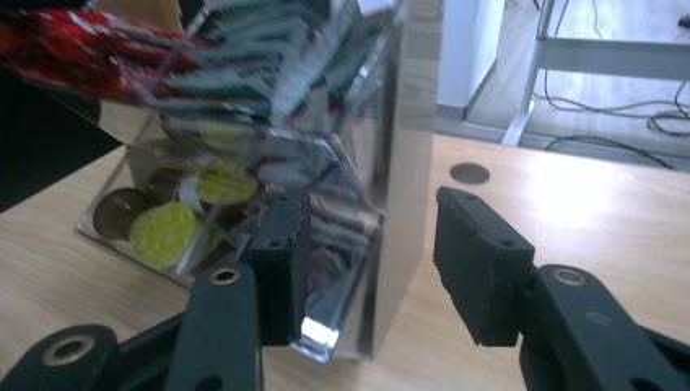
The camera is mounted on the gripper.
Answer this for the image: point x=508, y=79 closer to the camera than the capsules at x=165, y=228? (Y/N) N
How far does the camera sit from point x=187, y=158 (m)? I'd estimate 0.324 meters.
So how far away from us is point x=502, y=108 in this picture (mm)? Estimated at 1937 millimeters.
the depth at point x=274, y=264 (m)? 0.072 meters, roughly.
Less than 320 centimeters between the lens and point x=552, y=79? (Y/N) Y
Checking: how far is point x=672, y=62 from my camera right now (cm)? Roughly 146.4 centimeters.
